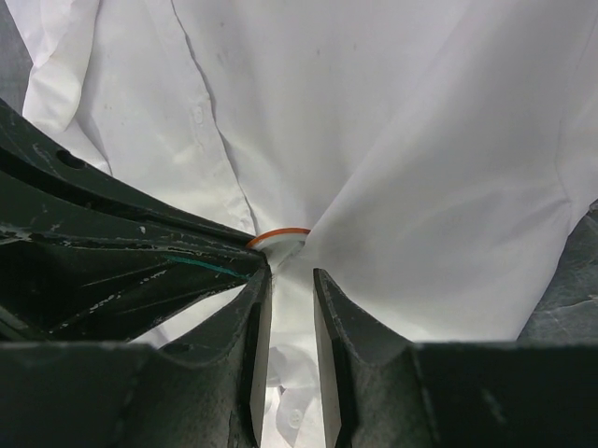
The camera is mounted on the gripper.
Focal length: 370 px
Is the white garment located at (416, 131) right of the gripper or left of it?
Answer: right
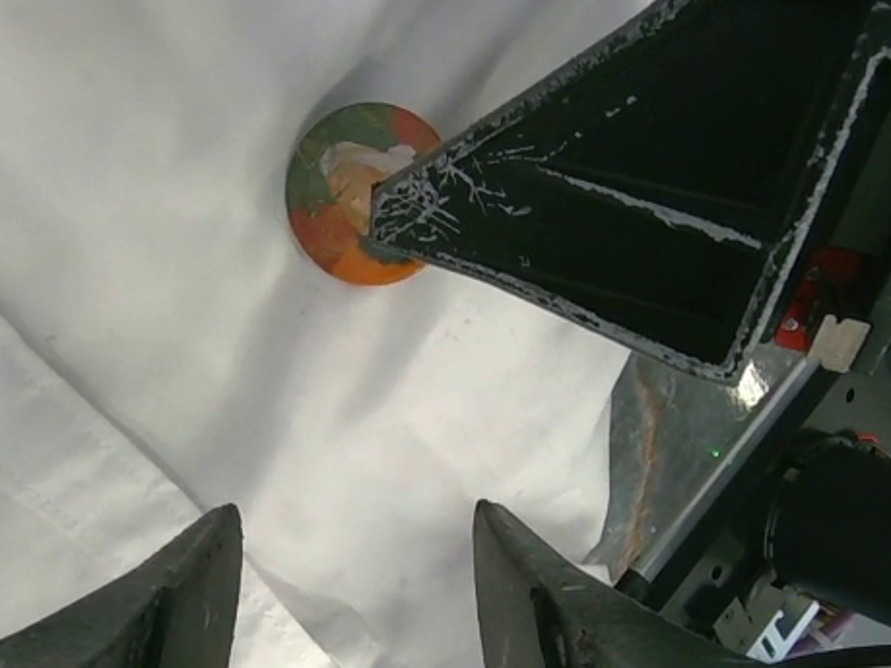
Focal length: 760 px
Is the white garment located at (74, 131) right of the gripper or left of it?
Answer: left
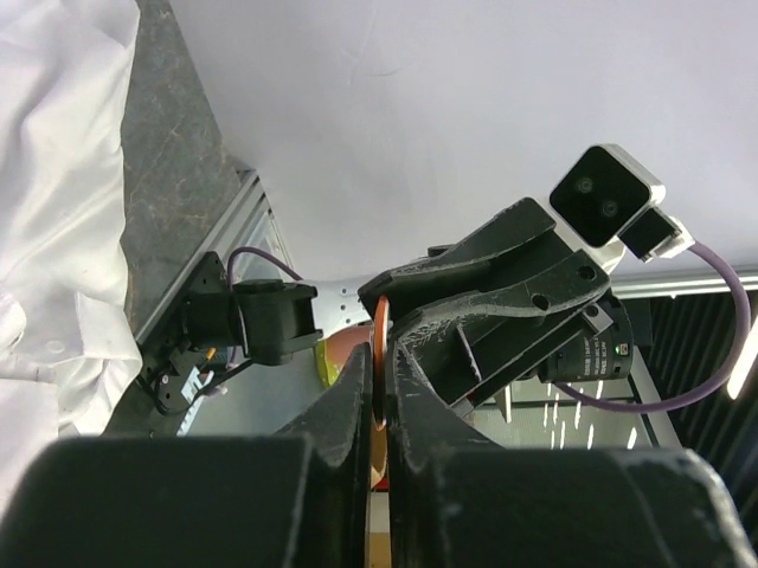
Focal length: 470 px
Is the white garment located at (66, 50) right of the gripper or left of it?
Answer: left
